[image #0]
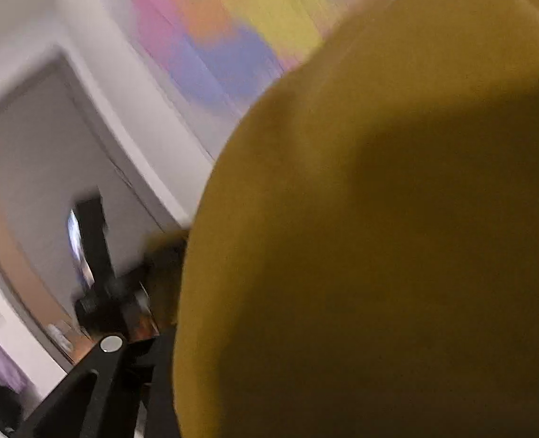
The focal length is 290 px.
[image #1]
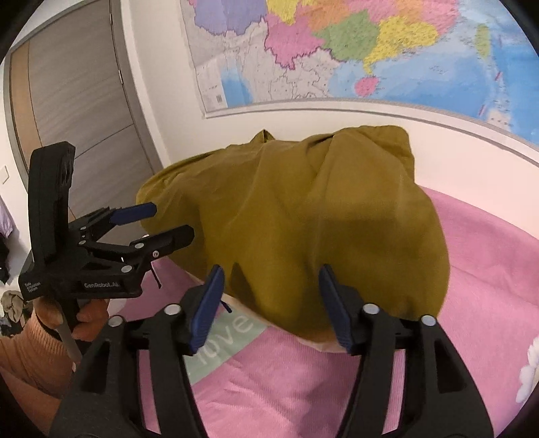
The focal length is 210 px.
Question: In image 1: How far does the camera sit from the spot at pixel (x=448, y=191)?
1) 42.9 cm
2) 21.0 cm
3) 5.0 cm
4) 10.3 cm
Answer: 2

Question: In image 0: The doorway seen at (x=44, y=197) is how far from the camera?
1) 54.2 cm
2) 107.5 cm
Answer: 2

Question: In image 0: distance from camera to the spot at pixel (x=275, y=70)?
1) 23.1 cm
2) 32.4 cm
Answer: 2

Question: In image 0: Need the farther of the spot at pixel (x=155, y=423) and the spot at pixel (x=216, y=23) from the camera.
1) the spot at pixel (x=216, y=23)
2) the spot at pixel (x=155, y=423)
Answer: 1

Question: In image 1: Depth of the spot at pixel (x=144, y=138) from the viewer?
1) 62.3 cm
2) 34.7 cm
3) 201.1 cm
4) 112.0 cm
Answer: 4

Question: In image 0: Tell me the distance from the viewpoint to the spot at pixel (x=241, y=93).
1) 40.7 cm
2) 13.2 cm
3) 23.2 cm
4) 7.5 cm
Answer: 1

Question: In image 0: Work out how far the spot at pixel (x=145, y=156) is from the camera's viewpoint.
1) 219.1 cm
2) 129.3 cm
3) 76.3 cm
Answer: 2

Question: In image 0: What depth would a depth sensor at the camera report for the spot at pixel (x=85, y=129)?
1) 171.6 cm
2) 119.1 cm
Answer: 2

